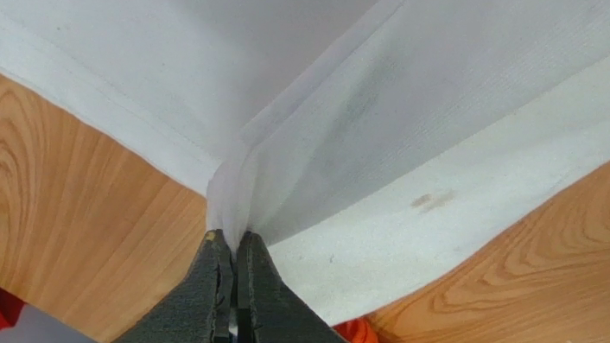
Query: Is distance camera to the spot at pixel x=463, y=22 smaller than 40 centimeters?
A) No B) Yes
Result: B) Yes
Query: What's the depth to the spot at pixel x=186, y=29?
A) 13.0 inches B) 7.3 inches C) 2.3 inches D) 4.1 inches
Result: B) 7.3 inches
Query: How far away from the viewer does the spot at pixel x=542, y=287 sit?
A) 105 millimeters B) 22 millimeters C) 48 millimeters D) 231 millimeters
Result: D) 231 millimeters
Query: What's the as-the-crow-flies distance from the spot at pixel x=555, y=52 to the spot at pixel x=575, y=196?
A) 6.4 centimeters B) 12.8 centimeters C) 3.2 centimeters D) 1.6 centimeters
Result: A) 6.4 centimeters
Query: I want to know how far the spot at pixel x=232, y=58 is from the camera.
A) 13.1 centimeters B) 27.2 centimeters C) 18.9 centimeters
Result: C) 18.9 centimeters
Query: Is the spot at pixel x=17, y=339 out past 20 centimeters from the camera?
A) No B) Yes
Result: B) Yes
